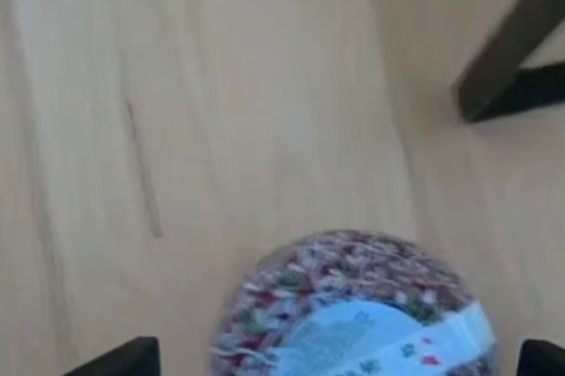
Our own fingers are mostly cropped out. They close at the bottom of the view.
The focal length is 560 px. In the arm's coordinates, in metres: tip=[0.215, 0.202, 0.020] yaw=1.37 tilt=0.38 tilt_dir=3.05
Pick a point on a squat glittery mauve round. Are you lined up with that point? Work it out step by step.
Squat glittery mauve round: at (351, 294)
Going straight down, the gripper lands at: (347, 362)
Offset right in the picture ≈ 0.000 m
Offset up in the picture ≈ 0.013 m
Picture right, in the arm's axes = (cos(yaw), sin(yaw)) = (cos(1.37), sin(1.37)) = (0.199, 0.980)
Picture up, in the arm's axes = (-sin(yaw), cos(yaw)) = (-0.980, 0.199)
Move = offset right × picture right + offset up × picture up = 0.000 × (0.199, 0.980) + 0.013 × (-0.980, 0.199) = (-0.013, 0.003) m
Target = tip + move = (0.215, 0.202) + (-0.013, 0.003) = (0.202, 0.205) m
Length of the move = √((-0.013)² + 0.003²) = 0.013 m
Lined up (within 0.02 m)? 0.013 < 0.02, so yes
